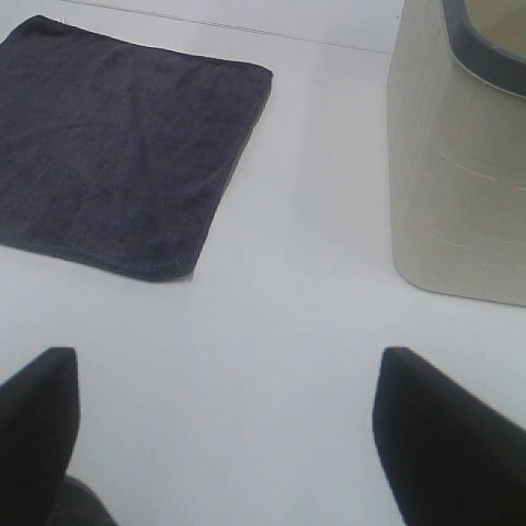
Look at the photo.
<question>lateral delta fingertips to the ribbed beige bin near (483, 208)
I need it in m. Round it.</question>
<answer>right 0.17 metres</answer>
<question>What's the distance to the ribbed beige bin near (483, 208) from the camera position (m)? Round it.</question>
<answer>0.36 metres</answer>
